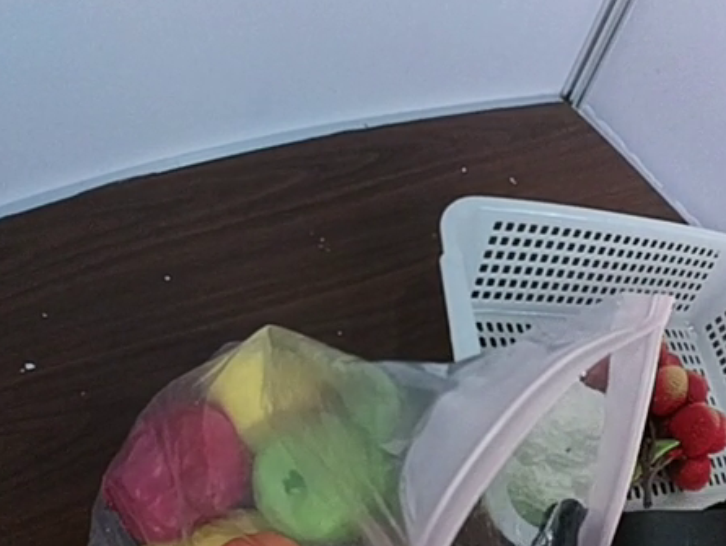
Between the spot at pixel <699, 463> and the spot at pixel <671, 142>, the one that lies farther from the camera is the spot at pixel <671, 142>.
Seen from the camera, of the spot at pixel <502, 100> and the spot at pixel <74, 416> the further one is the spot at pixel <502, 100>.
Measured point to point, the spot at pixel <74, 416> and the spot at pixel <194, 62> are 0.336 metres apart.
